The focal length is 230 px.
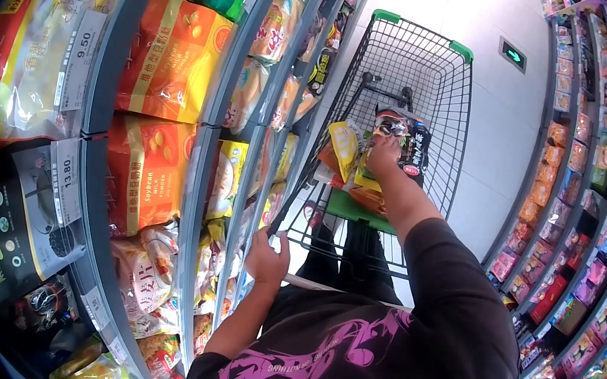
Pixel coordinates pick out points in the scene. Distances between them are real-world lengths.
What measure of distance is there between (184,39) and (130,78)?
103 millimetres

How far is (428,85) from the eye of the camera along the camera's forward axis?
0.783 metres

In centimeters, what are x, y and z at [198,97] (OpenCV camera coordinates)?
(-18.4, -15.9, 35.0)

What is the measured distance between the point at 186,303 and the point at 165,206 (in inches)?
15.82

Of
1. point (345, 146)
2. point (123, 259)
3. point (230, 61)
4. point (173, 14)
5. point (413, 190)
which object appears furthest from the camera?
point (345, 146)

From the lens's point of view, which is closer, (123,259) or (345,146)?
(123,259)

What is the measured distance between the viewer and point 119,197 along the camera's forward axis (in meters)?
0.275

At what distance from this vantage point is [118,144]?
262 millimetres

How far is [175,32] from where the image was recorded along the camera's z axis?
247mm

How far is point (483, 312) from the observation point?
157 mm

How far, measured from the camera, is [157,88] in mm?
286

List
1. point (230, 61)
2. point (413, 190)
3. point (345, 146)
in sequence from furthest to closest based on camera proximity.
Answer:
point (345, 146) > point (413, 190) > point (230, 61)

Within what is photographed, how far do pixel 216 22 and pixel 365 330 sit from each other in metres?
0.527

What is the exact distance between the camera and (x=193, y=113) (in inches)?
14.08

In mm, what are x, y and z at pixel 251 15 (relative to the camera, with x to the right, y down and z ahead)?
(-102, -333, 341)

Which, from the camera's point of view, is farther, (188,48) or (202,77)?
(202,77)

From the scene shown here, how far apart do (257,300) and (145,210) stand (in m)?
0.328

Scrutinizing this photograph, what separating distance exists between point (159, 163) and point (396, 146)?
0.735 m

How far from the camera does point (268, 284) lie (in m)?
0.530

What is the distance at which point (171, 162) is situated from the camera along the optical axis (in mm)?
338

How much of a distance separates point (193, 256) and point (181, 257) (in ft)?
0.118

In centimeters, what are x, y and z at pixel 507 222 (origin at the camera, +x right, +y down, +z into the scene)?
(151.4, 25.2, 119.4)
